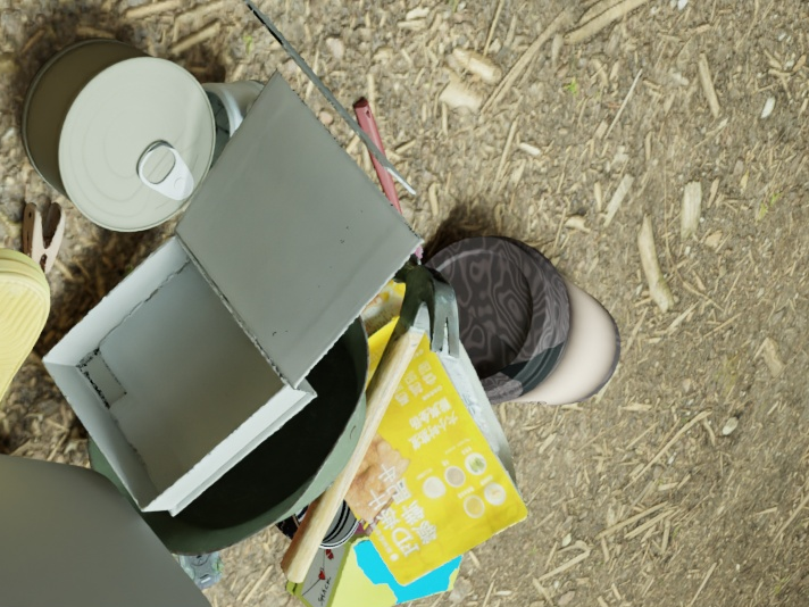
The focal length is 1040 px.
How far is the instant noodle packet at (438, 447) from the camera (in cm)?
101.5
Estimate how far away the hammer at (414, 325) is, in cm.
97.0
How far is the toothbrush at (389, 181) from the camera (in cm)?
100.1
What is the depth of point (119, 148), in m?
0.74
